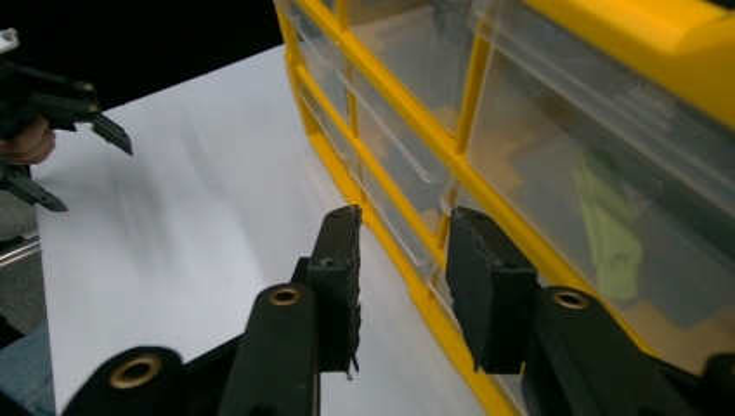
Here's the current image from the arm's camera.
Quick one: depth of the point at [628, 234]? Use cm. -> 11.1 cm
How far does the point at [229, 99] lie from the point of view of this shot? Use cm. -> 55.0 cm
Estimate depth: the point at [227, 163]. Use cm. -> 47.8 cm
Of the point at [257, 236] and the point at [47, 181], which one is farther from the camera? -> The point at [47, 181]
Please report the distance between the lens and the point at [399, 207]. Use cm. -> 28.2 cm
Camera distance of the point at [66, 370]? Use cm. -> 34.6 cm
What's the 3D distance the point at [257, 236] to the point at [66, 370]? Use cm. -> 20.8 cm
